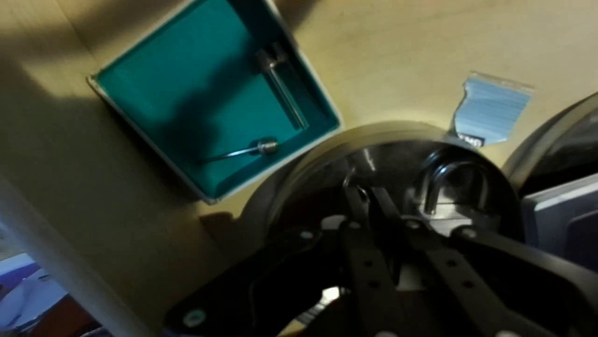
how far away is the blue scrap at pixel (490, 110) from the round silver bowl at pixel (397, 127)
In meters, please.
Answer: Close to 0.044 metres.
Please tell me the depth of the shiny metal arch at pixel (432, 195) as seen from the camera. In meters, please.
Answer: I'd estimate 0.165 metres.
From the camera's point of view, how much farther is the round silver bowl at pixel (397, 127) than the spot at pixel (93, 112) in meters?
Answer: Close to 0.030 metres.
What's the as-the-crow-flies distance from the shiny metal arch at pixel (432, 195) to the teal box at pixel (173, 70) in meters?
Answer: Close to 0.129 metres.
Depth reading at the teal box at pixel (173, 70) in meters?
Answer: 0.139 metres, roughly.
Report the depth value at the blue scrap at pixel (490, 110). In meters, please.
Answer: 0.158 metres from the camera.
